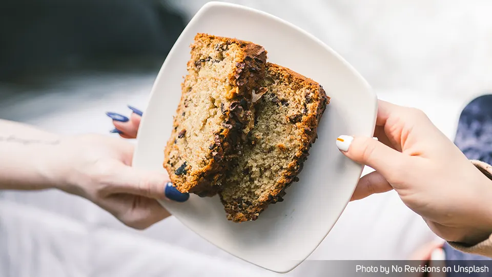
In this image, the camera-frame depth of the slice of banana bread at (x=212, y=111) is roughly 348mm.
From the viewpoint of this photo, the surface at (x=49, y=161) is 414mm away.
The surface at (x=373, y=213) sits 482mm from the camera.
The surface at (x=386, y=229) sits 473mm from the camera.
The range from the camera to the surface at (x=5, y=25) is 509mm.
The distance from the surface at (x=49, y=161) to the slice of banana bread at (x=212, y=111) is 170mm.
